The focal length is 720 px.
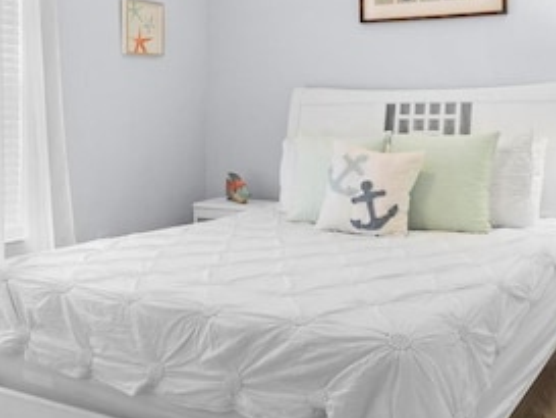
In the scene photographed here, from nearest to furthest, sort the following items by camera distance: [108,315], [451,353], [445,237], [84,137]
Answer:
[451,353] → [108,315] → [445,237] → [84,137]

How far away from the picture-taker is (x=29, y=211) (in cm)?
354

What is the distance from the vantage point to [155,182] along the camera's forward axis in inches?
175

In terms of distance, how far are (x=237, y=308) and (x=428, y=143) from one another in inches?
66.6

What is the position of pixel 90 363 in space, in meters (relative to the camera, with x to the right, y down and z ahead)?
(-0.52, 0.42, 2.04)

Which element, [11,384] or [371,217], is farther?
[371,217]

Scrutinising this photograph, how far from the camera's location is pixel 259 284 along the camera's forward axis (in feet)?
6.99

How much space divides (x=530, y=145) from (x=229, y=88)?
213cm

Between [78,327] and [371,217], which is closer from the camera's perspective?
[78,327]

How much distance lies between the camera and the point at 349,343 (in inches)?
65.9

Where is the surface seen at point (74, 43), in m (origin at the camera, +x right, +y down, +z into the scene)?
(-1.10, -0.89, 3.79)

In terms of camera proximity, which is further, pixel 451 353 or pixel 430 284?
pixel 430 284

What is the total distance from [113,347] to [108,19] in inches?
99.4

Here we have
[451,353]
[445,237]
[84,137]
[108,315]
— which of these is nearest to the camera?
[451,353]

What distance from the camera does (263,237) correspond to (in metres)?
2.95

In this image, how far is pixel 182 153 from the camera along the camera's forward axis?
466 centimetres

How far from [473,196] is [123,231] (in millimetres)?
2105

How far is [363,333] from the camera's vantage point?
169cm

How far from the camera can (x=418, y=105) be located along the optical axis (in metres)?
3.88

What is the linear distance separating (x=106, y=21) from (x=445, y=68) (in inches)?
76.1

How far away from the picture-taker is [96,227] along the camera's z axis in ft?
13.3

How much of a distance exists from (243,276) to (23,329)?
0.67m

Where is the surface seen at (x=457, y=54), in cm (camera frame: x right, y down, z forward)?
(100, -87, 392)
